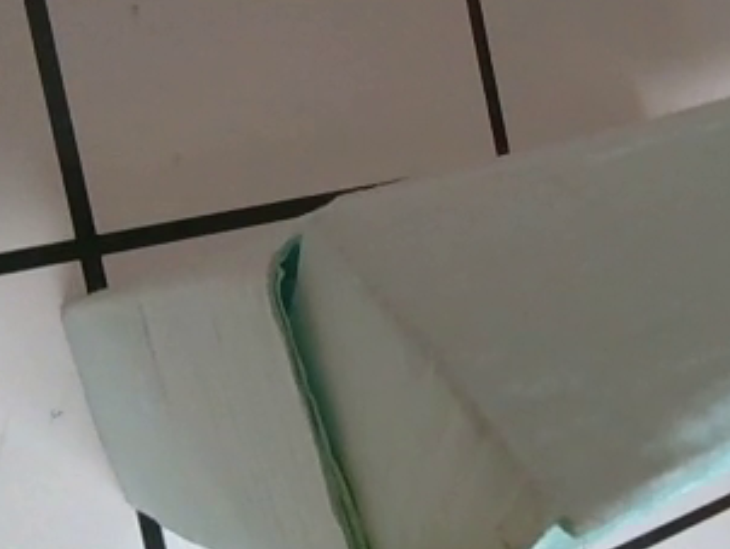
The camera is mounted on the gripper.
(1) What distance separates the spot at pixel 593,78 from the camera? Use m.
Solution: The camera is 0.243 m from the spot at pixel 593,78.
(2) I want to know how far the spot at pixel 697,506 is from the camera. Use m.
Solution: Depth: 0.253 m.
(3) What's the distance to the spot at pixel 213,163 from the camera position? Use m.
Solution: I'd estimate 0.194 m.
(4) Say the depth of the spot at pixel 102,233. Use m.
Solution: It's 0.182 m away.
(5) i need the depth for the spot at pixel 20,378
Use m.
Solution: 0.174 m, roughly.
(6) depth from camera for the spot at pixel 102,419
Use m.
Solution: Looks like 0.175 m.
(7) Guess how far the spot at pixel 71,465 is from the lens. Use m.
Solution: 0.178 m.
